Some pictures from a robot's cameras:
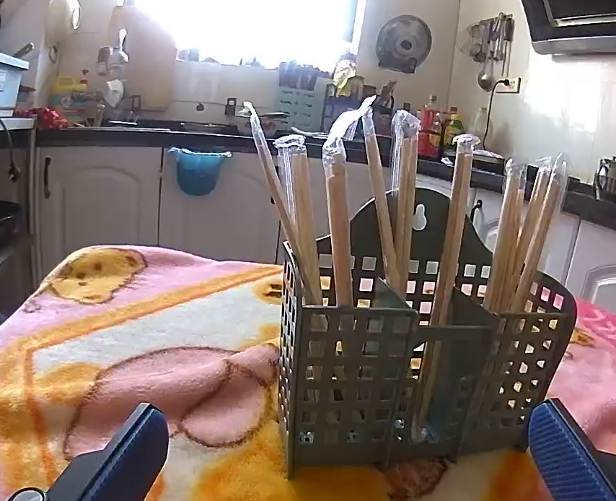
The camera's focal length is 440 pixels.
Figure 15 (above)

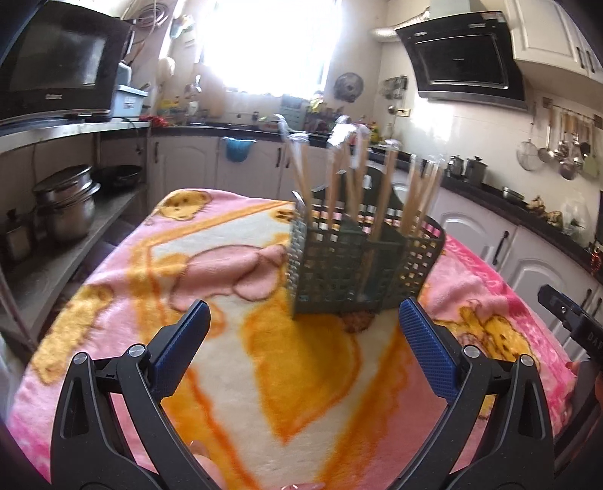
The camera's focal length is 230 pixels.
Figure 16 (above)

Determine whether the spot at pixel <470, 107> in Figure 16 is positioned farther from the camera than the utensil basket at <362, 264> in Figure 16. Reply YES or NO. YES
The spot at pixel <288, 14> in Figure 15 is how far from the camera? 193.4 cm
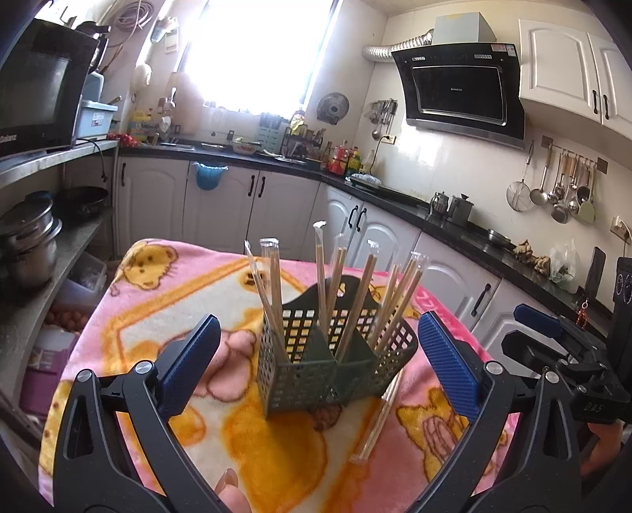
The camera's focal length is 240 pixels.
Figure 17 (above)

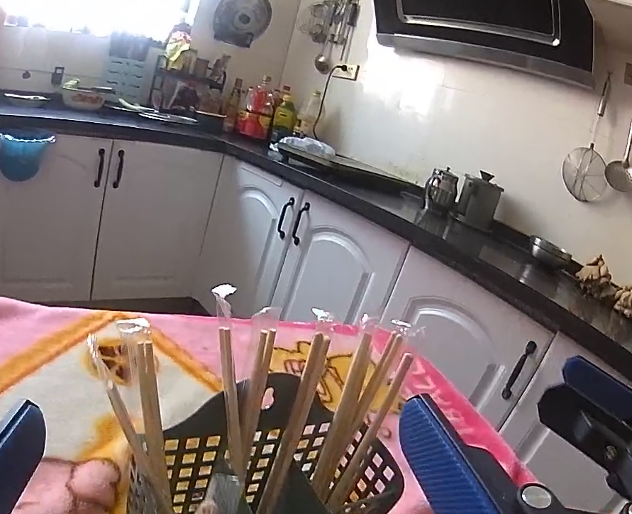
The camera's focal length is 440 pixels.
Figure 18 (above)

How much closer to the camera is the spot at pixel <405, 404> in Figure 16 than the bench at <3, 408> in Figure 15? 8.1 cm
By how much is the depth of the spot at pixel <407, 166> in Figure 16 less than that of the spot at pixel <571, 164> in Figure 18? 18.9 cm
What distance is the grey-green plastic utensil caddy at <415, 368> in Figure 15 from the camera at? 24.6 cm
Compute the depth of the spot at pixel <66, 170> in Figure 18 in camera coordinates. 116.6 cm
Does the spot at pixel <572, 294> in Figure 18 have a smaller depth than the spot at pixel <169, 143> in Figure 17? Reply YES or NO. YES
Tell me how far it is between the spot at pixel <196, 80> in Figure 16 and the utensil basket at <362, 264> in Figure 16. 161.4 cm
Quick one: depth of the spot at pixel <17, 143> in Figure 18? 94.1 cm
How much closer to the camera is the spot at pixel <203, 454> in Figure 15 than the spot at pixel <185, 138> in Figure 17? 120.2 cm
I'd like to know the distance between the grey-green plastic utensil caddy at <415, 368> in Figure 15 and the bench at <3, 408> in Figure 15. 27.4 cm
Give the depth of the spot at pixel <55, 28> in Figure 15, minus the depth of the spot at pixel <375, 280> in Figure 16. 111.4 cm
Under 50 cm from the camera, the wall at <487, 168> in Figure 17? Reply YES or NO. NO
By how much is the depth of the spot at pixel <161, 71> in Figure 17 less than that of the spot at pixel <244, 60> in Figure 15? 78.5 cm
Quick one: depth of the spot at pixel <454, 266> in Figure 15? 28.2 cm
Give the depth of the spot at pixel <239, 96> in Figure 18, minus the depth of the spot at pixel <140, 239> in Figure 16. 158.8 cm
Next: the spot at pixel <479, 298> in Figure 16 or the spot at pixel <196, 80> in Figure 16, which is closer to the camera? the spot at pixel <479, 298> in Figure 16
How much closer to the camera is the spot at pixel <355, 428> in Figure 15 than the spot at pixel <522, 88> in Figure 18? 105.4 cm
